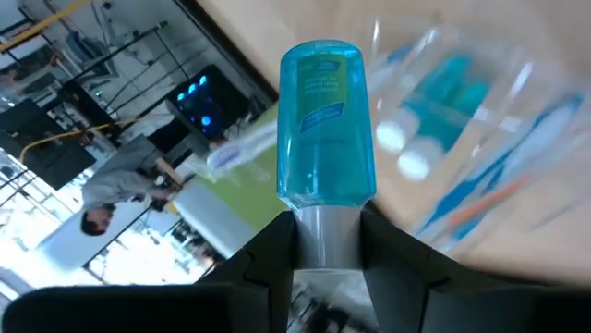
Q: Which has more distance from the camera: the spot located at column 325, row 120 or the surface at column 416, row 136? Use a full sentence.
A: Comparing how far the surface at column 416, row 136 and the spot located at column 325, row 120 are from the camera, the farther is the surface at column 416, row 136.
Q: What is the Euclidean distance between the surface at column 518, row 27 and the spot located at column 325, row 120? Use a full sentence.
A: Between the surface at column 518, row 27 and the spot located at column 325, row 120, the distance is 172 mm.
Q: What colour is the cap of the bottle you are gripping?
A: White
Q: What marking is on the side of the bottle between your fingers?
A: A green label with a blue band
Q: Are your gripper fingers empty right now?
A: No
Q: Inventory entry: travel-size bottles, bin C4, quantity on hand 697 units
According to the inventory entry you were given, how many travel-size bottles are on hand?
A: 697 units
